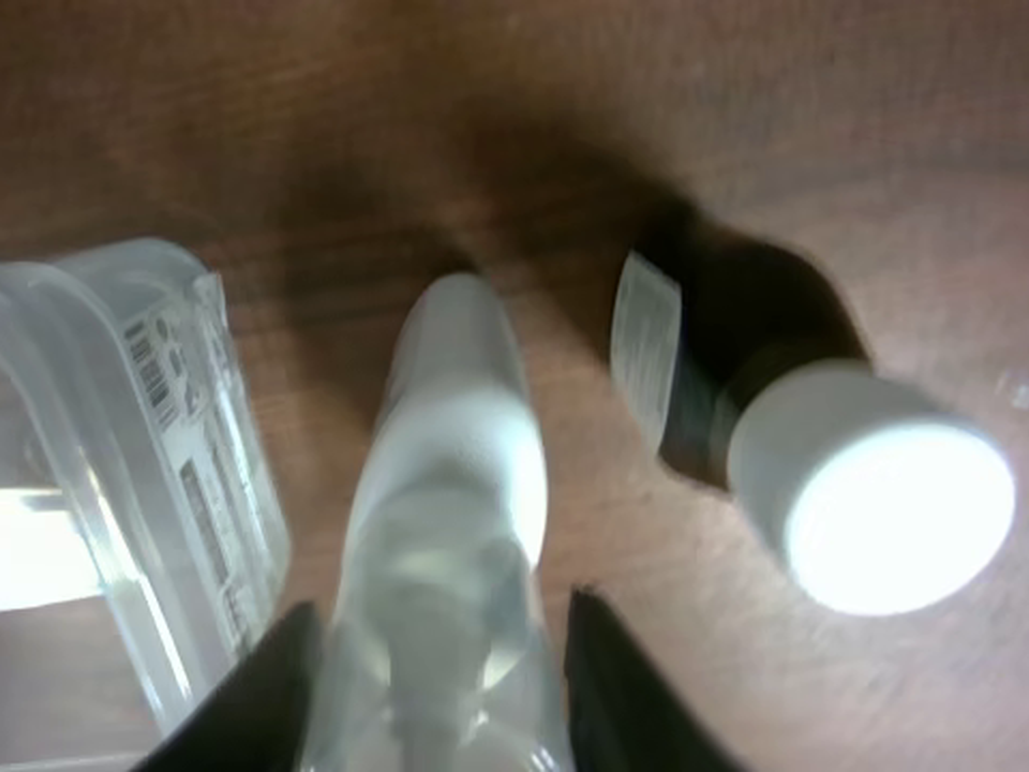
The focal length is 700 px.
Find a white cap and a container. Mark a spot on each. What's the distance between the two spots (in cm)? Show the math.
White cap: at (873, 481), depth ≈ 8.8 cm
Container: at (16, 537), depth ≈ 23.4 cm
Gap across the image ≈ 19.8 cm
Depth gap = 23.4 − 8.8 = 14.6 cm
Straight-line distance = √(gap across the image² + depth gap²) = √(19.8² + 14.6²) = 24.6 cm
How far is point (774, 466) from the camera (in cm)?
9.7
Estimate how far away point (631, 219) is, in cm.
18.6
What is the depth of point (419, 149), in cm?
18.3
